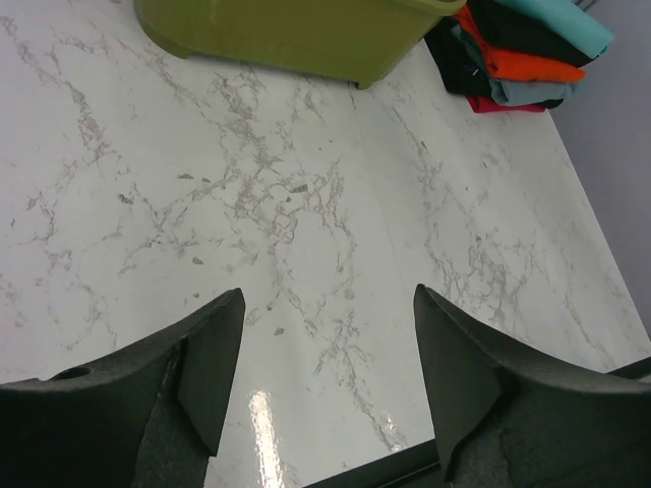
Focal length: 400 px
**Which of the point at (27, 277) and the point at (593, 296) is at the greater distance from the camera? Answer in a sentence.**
I think the point at (593, 296).

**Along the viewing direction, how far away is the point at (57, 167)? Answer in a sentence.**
The camera is 35.3 centimetres from the point at (57, 167).

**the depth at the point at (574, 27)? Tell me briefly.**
63.0 centimetres or so.

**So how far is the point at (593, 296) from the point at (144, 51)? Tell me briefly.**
About 75.2 centimetres.

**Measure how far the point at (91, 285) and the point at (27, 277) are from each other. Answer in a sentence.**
I get 4.4 centimetres.

